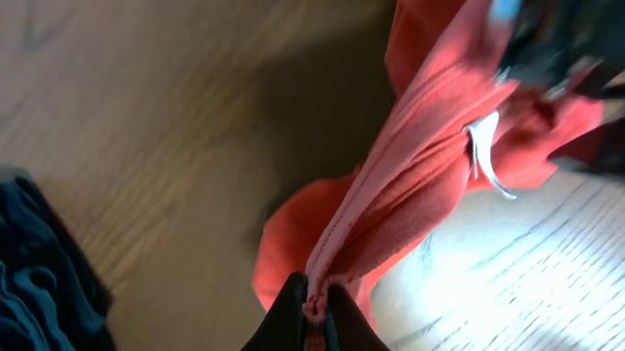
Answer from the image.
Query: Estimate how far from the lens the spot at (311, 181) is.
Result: 0.286 metres.
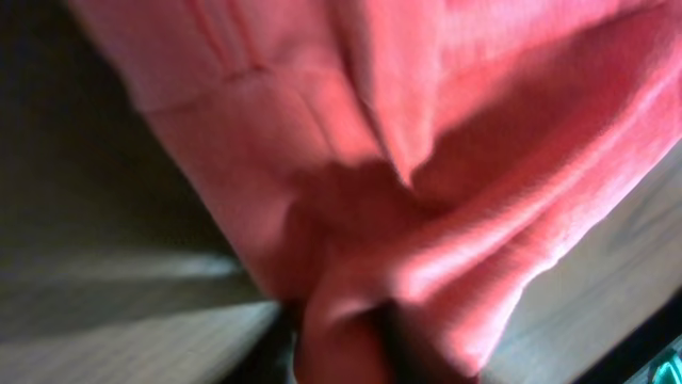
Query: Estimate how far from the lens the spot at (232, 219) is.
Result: 0.082 metres.
